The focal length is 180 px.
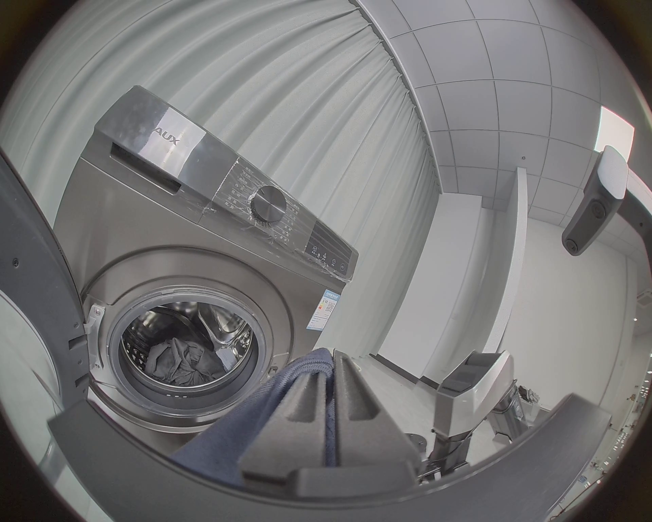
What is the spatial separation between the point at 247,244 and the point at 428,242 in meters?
2.796

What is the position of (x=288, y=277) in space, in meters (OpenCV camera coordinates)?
(-0.074, 0.035, 0.343)

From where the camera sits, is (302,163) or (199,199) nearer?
(199,199)

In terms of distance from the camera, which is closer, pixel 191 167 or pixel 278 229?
pixel 191 167

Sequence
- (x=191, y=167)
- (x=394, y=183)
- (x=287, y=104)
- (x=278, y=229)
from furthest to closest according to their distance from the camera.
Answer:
(x=394, y=183) > (x=287, y=104) > (x=278, y=229) > (x=191, y=167)

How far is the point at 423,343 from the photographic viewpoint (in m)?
2.042

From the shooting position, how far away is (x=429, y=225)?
2.470 metres

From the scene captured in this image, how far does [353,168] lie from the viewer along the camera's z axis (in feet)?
3.667

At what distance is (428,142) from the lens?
6.070 ft

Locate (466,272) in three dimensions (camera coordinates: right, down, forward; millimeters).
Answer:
(1951, 173, 2038)

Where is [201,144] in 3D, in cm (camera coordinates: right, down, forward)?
(-17.3, -16.1, 18.5)

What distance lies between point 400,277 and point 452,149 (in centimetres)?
185.7

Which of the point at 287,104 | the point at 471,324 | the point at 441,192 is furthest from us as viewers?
the point at 441,192

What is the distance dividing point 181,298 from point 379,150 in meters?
1.555

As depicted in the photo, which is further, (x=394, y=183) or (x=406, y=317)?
(x=406, y=317)

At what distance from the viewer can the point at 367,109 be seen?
106.2 cm

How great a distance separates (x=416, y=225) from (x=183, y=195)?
2345 millimetres

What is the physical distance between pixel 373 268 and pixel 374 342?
1.153 m

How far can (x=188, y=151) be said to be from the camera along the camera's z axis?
175mm

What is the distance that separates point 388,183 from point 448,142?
1.318 metres

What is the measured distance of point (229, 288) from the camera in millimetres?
280

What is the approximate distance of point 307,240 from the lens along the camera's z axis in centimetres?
34.6

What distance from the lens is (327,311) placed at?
45.2cm
